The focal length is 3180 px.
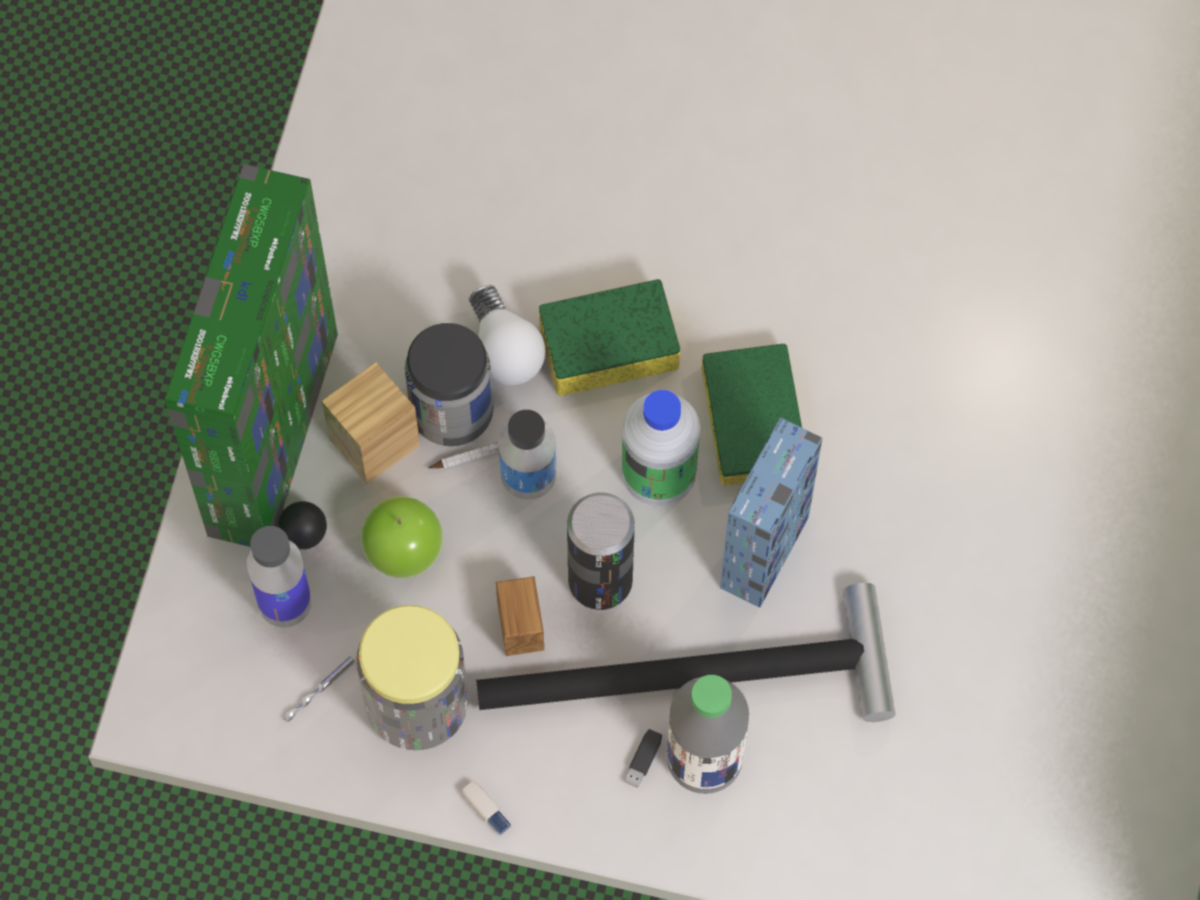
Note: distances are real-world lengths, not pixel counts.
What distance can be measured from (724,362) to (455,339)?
236 millimetres

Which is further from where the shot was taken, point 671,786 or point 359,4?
point 359,4

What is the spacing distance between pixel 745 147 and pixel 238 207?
53.3cm

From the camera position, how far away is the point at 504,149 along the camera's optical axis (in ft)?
9.044

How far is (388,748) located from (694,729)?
27.5 cm

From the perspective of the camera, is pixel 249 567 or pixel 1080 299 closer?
pixel 249 567

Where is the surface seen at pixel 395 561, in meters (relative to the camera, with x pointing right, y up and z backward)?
(-0.165, -0.090, -2.558)

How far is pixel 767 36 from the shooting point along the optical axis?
2.800 meters

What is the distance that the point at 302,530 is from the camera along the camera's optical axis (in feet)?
8.468

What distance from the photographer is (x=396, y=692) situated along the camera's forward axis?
243.1cm

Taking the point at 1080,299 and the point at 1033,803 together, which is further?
the point at 1080,299

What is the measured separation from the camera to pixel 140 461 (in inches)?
133.83

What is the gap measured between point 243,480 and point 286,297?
0.149m

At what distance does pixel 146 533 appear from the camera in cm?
336.8

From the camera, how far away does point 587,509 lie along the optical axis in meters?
2.484

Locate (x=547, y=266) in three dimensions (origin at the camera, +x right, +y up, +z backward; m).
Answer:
(-0.045, 0.157, -2.713)

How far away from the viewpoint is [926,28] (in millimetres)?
2804
